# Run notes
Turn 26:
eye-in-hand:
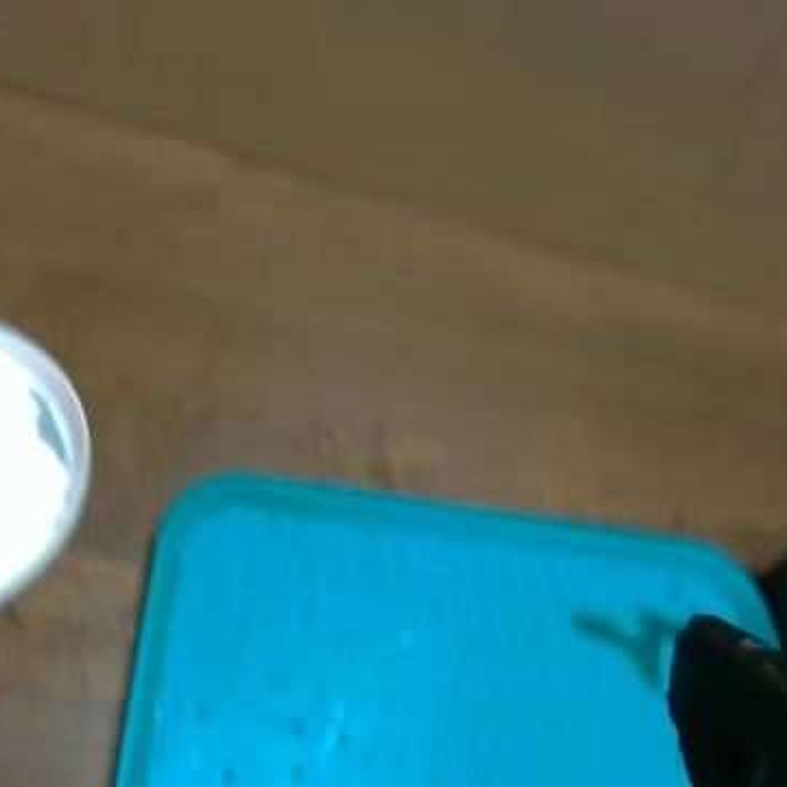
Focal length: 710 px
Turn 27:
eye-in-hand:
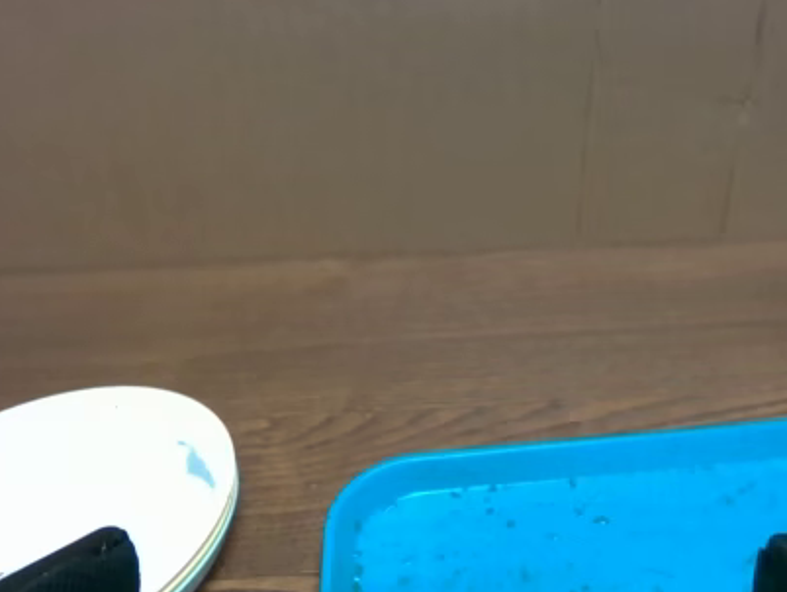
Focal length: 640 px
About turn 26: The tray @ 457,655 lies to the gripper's right.
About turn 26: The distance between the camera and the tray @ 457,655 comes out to 41.4 cm.
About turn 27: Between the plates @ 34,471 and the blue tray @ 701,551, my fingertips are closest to the blue tray.
